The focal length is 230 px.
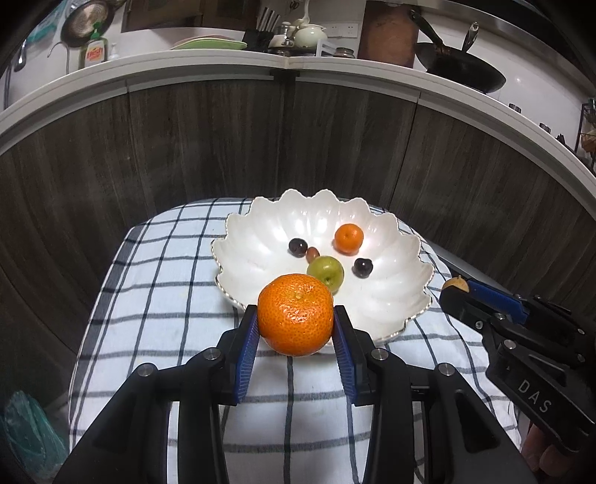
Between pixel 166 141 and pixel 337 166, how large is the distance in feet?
1.425

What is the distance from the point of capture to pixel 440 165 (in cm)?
41.9

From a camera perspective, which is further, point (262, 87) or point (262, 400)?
point (262, 87)

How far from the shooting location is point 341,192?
0.626m

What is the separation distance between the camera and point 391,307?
272 mm

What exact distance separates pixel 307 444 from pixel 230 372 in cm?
16.6

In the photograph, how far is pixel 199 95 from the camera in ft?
1.316

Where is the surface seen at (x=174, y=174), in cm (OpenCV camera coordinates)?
(-28.2, -15.9, 45.7)

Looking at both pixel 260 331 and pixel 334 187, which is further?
pixel 334 187

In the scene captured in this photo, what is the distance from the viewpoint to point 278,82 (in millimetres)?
546

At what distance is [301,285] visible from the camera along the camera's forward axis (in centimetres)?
11.4

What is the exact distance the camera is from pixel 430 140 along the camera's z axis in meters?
0.407

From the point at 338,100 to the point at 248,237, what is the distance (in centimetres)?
42.9

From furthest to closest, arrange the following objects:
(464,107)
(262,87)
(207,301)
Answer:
(262,87)
(464,107)
(207,301)

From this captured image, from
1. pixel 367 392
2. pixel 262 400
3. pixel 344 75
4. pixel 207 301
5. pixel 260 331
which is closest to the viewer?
pixel 367 392

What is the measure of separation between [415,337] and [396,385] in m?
0.240

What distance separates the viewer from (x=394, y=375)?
0.064m

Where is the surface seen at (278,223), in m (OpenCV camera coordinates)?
(-0.031, -0.030, 0.370)

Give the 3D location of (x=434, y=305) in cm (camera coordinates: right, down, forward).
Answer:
(20.5, 9.3, 28.9)

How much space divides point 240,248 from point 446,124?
0.477 metres

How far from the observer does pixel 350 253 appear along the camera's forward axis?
0.354m

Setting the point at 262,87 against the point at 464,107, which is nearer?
the point at 464,107

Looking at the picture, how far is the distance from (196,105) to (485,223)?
0.703 m
